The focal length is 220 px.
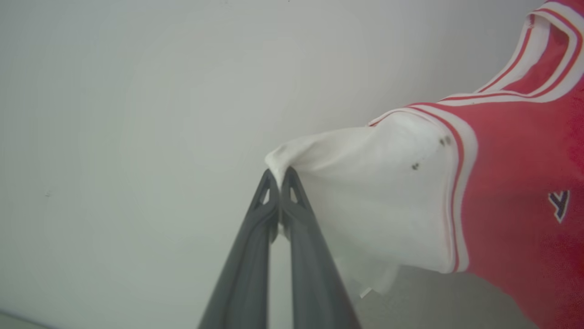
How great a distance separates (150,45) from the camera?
29.9 cm

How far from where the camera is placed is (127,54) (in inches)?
11.67

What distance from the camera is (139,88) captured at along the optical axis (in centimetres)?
30.9

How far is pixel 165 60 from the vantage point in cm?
30.6

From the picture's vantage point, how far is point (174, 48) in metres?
0.305
